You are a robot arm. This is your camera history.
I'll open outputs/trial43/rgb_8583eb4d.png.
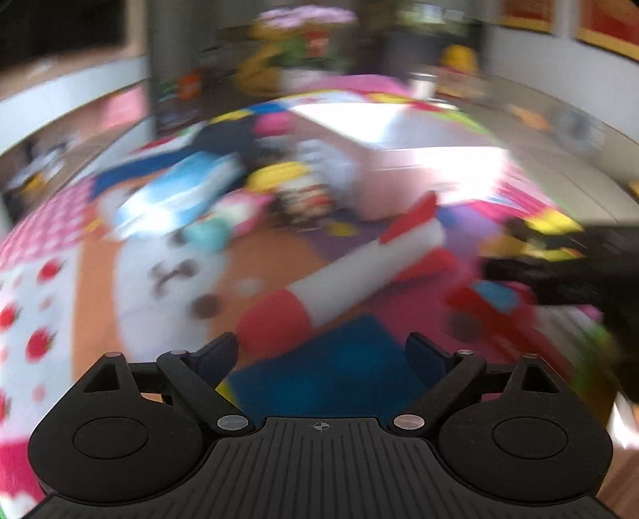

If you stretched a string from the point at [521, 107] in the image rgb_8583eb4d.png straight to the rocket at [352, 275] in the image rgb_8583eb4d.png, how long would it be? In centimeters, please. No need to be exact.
226 cm.
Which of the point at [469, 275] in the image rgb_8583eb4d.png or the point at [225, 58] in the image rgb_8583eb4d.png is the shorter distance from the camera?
The point at [469, 275] in the image rgb_8583eb4d.png.
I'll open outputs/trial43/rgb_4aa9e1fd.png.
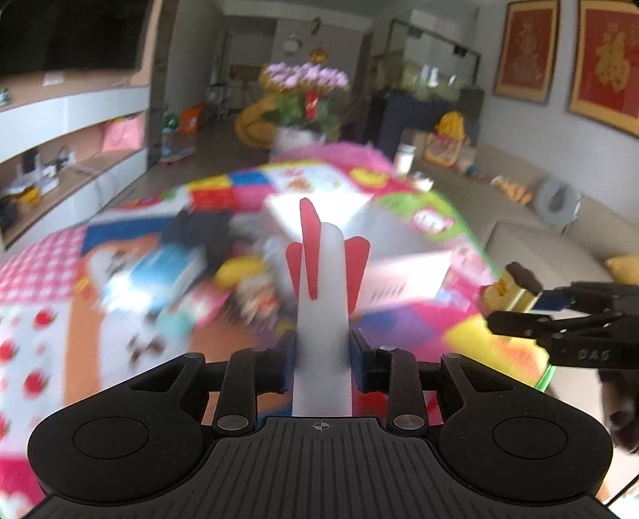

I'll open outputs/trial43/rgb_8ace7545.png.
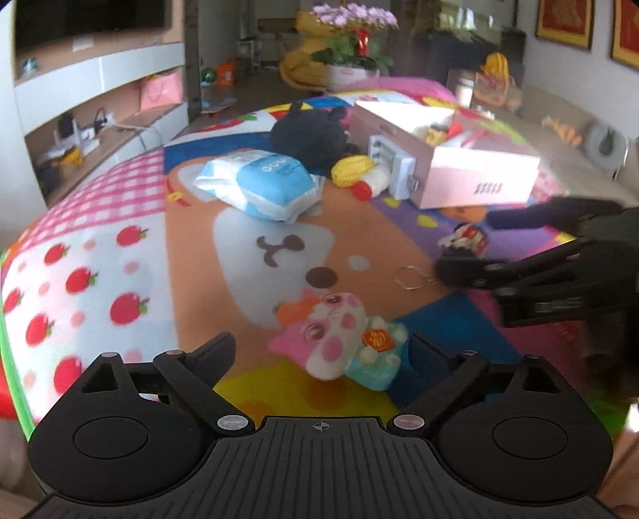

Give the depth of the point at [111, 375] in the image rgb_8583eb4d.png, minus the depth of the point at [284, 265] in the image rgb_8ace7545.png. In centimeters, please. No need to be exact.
-15 cm.
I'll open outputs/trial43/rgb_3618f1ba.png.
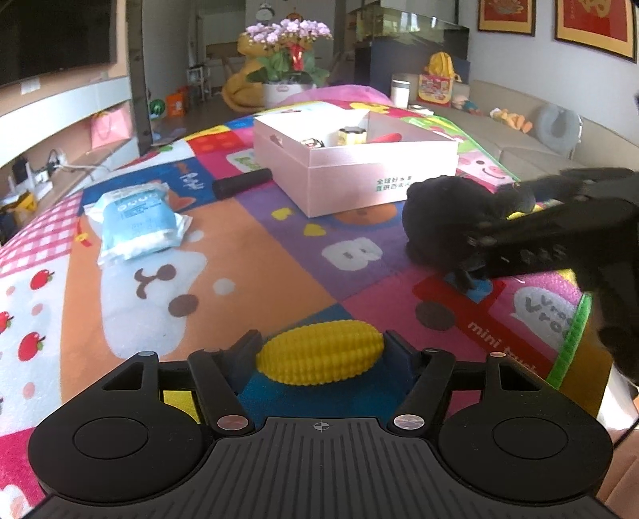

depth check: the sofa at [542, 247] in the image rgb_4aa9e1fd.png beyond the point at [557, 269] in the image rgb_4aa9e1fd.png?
Yes.
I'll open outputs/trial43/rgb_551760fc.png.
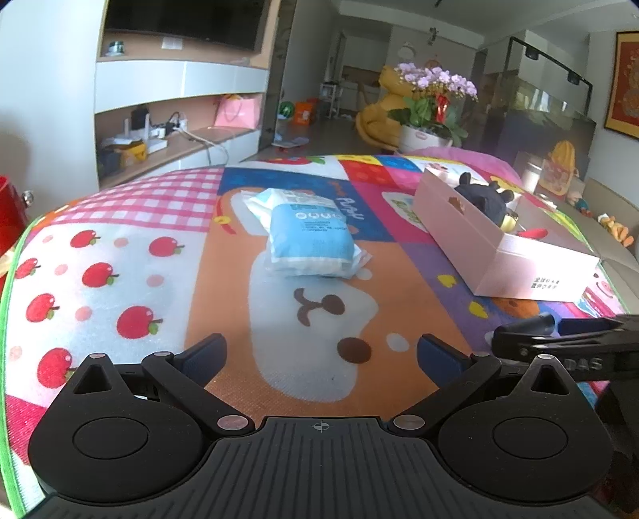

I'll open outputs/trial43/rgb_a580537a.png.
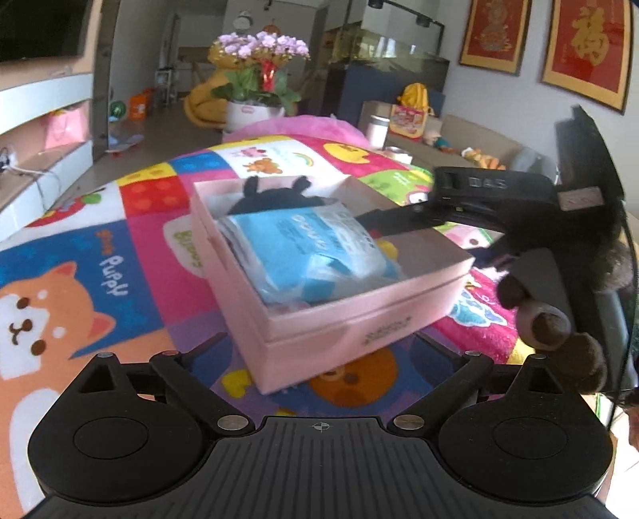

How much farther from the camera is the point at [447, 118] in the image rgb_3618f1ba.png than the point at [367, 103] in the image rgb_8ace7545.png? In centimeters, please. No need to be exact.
111 cm.
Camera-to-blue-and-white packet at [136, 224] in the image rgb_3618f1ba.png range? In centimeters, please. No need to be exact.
21 cm.
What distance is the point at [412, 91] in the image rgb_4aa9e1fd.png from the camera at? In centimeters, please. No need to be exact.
224 cm.
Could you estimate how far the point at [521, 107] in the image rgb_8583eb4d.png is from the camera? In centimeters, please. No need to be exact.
155 cm.
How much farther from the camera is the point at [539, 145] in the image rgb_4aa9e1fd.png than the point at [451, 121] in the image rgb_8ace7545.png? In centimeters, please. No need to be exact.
122 cm.
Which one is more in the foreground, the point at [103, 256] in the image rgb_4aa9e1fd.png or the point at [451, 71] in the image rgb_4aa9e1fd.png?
The point at [103, 256] in the image rgb_4aa9e1fd.png.
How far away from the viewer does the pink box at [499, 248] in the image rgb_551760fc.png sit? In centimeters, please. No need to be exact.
23 cm.
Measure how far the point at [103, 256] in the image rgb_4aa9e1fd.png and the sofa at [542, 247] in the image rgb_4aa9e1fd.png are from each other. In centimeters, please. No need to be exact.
145 cm.
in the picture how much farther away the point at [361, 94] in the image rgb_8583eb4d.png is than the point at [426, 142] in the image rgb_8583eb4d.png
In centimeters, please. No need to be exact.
31 cm.
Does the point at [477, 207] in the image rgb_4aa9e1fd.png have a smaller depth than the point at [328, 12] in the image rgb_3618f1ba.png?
Yes.
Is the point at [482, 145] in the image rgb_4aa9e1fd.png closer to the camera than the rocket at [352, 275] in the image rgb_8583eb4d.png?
No.
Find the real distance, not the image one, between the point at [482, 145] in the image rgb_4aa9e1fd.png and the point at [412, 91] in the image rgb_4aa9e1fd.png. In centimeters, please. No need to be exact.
77 cm.
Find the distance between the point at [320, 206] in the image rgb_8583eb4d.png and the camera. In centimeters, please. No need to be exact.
25 cm.
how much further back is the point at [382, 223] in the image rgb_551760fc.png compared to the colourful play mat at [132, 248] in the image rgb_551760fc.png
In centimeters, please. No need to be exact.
13 cm.
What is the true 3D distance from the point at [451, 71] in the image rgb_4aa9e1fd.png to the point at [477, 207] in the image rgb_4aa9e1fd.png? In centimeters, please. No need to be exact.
211 cm.
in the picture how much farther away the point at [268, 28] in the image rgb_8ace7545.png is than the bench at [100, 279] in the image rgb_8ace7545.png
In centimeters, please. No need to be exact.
398 cm.
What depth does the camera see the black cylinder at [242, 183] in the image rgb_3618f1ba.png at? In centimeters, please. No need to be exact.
32 cm.
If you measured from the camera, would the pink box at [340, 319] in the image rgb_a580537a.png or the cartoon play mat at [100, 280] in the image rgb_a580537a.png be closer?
The pink box.
